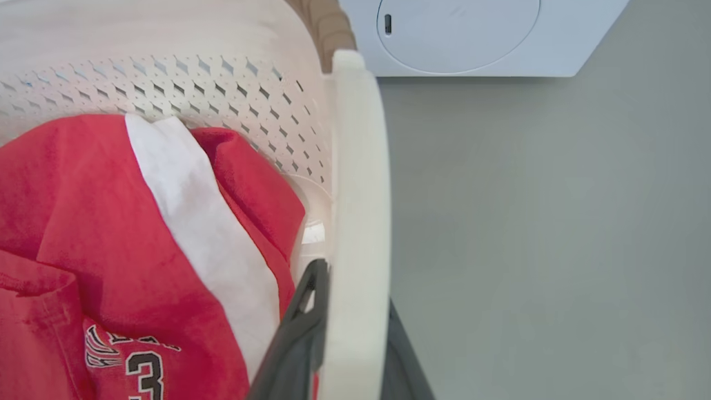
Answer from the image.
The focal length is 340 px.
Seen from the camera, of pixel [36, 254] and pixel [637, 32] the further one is pixel [637, 32].
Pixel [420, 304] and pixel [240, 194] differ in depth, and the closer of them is pixel [240, 194].
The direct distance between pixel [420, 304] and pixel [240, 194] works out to 13.2 cm.
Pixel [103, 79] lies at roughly 14.9 cm from the camera.
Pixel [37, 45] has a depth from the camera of 13.0 cm.
